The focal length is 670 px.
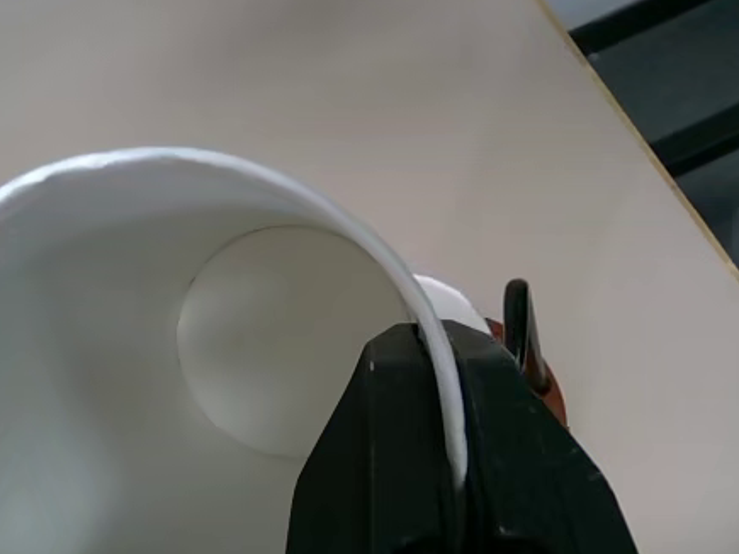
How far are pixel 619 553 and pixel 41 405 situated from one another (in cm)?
8.5

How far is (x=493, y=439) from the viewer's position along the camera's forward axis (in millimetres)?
64

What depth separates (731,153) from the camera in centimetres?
88.3

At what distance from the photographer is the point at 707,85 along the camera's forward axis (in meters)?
0.947

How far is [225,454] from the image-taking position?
0.139 meters

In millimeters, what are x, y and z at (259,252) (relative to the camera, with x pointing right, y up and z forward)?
(-22, 5, 131)

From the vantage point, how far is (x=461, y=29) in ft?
1.215

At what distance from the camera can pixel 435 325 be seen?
74mm

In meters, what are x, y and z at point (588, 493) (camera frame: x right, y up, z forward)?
(0.020, -0.020, 0.061)

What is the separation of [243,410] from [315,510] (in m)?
0.085

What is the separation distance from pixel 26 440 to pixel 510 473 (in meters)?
0.072

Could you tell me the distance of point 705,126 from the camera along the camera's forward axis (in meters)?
0.866

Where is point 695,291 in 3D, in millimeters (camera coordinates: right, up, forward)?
(137, -6, 283)

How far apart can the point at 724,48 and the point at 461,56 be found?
768mm

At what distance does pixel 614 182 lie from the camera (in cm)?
31.2

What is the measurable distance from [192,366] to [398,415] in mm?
86

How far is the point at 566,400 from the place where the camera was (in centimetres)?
28.0

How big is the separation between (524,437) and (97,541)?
0.072 metres
